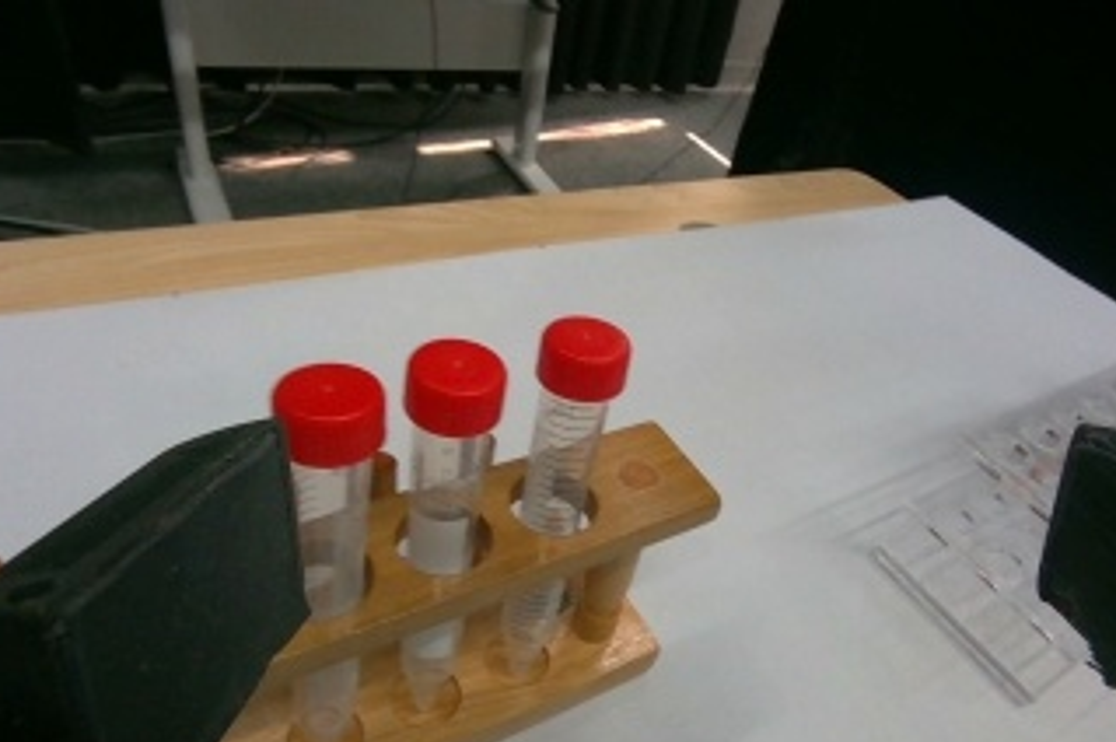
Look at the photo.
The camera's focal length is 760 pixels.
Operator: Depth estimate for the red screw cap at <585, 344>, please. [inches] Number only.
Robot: 6.7
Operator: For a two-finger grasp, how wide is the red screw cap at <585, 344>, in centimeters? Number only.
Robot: 1.9
